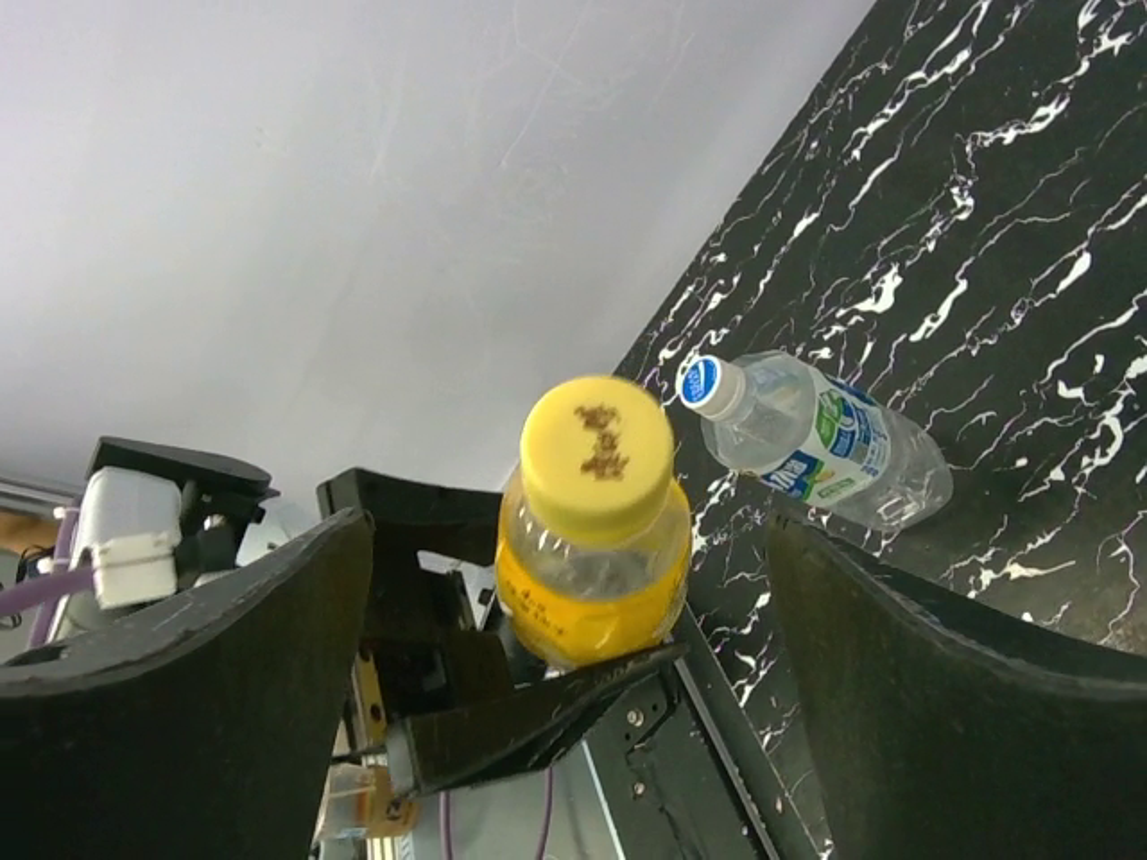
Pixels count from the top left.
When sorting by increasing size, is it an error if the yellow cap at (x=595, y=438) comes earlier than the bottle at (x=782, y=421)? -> no
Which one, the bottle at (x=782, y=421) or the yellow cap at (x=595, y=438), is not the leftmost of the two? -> the bottle
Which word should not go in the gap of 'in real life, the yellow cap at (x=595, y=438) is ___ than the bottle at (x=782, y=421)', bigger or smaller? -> bigger
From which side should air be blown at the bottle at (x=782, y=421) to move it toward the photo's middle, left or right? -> right
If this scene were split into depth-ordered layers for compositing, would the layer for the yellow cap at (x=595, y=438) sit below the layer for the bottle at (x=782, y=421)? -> no
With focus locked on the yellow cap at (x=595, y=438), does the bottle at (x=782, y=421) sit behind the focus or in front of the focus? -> behind the focus
